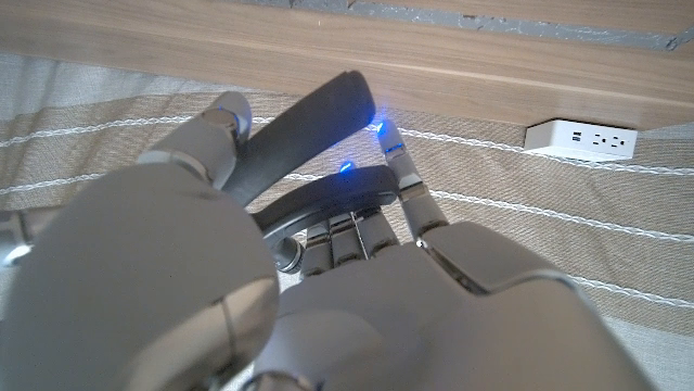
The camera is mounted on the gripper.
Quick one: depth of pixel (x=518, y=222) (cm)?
around 45.4cm

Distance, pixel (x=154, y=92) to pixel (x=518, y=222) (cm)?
around 77.7cm

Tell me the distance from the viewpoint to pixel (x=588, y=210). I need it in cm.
around 44.4cm

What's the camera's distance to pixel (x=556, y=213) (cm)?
around 44.8cm

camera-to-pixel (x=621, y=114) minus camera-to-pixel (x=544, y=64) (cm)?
around 7.9cm

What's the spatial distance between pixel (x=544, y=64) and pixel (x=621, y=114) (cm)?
around 19.3cm

